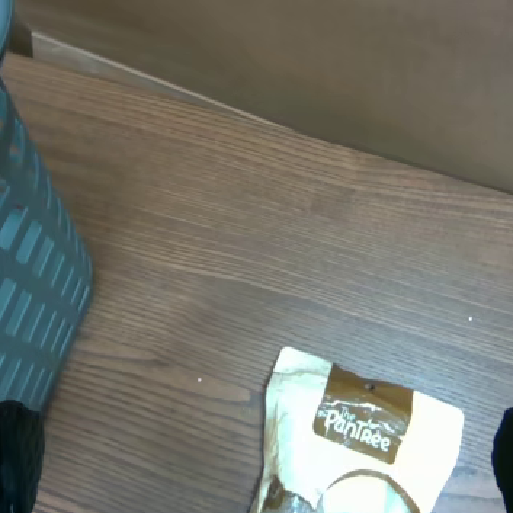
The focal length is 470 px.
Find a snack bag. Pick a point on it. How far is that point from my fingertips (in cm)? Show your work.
Where the fingertips would meet: pixel (258, 429), depth ≈ 9.5 cm
Snack bag: pixel (364, 436), depth ≈ 35.7 cm
Forward = object depth − fingertip depth = 35.7 − 9.5 = 26.2 cm
Right of the fingertips ≈ 7.7 cm
Down from the fingertips ≈ 9.8 cm
Distance = √(forward² + right² + down²) = √(26.2² + 7.7² + 9.8²) = 29.0 cm
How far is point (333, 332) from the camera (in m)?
0.406
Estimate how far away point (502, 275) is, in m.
0.427
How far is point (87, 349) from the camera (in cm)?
39.8
